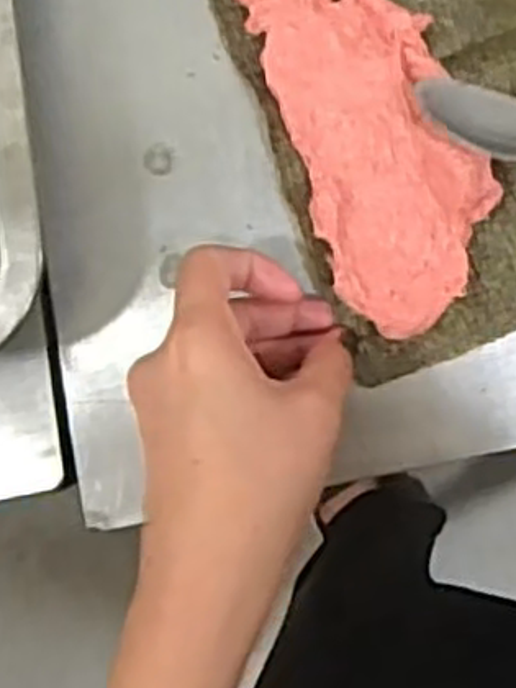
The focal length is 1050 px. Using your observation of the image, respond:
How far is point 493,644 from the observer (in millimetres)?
560

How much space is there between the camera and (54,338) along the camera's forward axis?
1.395 feet

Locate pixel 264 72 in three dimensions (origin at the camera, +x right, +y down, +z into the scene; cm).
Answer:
(0.2, -10.9, 41.4)

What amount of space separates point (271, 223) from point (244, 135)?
0.124 ft

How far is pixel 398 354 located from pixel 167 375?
10.8cm

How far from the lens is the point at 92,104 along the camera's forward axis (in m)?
0.42

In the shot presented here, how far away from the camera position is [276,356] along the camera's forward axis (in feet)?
1.34

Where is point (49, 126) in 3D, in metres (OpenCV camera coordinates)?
(-0.083, -0.088, 0.424)

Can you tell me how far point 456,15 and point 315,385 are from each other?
0.17 meters

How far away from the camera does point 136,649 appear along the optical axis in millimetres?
331

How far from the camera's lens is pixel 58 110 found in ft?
1.39

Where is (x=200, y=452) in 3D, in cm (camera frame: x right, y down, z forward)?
(-1.7, 3.3, 33.7)

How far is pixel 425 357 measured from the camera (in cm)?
41.9

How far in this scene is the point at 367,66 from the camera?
1.321 feet

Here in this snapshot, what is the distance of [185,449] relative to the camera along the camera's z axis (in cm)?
33.9

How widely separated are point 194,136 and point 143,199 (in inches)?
1.28
